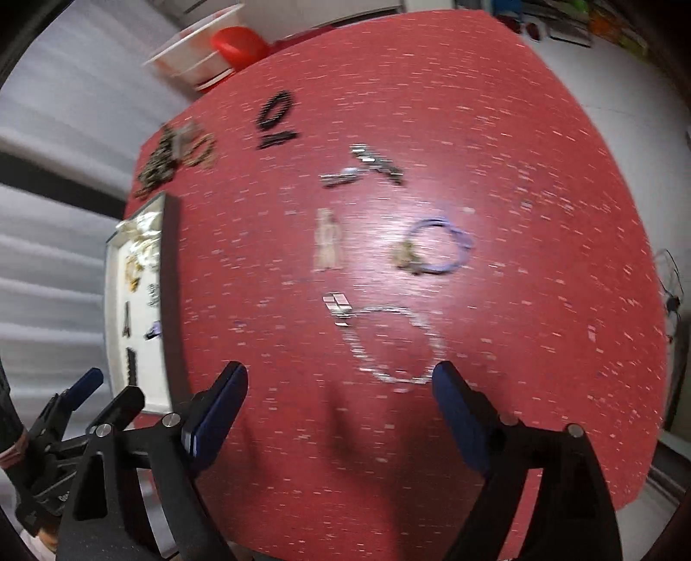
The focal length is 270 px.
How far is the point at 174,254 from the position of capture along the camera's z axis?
0.944ft

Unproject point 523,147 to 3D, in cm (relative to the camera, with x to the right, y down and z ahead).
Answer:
(17.2, -13.8, 17.6)

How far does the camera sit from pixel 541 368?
158 mm

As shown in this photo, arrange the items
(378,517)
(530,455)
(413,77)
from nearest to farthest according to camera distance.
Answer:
(530,455) < (378,517) < (413,77)

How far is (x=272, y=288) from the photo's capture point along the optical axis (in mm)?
240

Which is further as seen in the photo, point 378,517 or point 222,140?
point 222,140

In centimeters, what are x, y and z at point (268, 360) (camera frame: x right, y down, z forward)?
(-6.4, 6.0, 23.4)

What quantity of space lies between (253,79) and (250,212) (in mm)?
268

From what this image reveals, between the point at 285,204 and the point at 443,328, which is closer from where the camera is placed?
the point at 443,328

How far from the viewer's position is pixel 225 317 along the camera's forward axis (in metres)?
0.256

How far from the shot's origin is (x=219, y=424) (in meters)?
0.081

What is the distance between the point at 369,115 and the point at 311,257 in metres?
0.164

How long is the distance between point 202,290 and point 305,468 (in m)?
0.217

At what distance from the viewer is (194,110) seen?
0.353 m

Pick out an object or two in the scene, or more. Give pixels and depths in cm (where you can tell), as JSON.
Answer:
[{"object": "silver clasp", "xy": [388, 340], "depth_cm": 20.1}, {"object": "purple cord bracelet", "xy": [439, 246]}]

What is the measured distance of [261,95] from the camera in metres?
0.291

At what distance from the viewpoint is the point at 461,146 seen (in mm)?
196

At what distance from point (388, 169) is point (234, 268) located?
0.579ft
